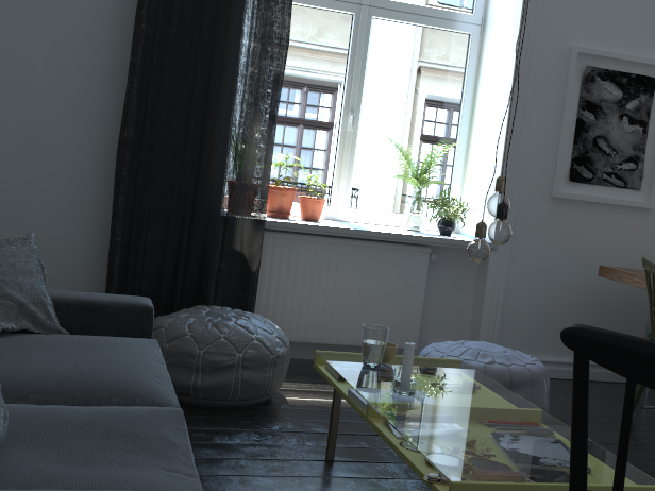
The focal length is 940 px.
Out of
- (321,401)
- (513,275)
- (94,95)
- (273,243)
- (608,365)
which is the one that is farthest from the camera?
(513,275)

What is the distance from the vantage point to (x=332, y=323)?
17.1 feet

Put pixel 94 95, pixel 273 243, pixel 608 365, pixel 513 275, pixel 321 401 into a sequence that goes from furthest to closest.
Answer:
pixel 513 275
pixel 273 243
pixel 94 95
pixel 321 401
pixel 608 365

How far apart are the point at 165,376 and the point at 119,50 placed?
2.23 metres

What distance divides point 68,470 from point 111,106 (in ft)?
9.77

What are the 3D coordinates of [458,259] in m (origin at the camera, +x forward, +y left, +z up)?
(5.47, -0.77, -0.08)

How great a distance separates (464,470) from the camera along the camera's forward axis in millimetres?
8483

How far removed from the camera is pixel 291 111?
216 inches

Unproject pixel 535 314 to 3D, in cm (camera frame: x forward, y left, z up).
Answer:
(551, -123, -40)

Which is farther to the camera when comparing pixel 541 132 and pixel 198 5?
pixel 541 132

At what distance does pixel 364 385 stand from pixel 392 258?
3.56 metres

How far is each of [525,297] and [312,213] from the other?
4.45 feet

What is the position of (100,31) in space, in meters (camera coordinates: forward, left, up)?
(4.72, 1.14, 1.08)

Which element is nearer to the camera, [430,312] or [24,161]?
[24,161]

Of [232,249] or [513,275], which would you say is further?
[513,275]

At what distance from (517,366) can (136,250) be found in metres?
1.96

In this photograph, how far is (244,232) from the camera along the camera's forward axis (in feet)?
16.0

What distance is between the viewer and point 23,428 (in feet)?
7.67

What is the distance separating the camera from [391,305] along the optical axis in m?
5.30

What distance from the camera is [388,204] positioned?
5716mm

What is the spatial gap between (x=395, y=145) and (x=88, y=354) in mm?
2809

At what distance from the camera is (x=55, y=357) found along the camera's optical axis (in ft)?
10.1

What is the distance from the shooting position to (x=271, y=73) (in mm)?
4812
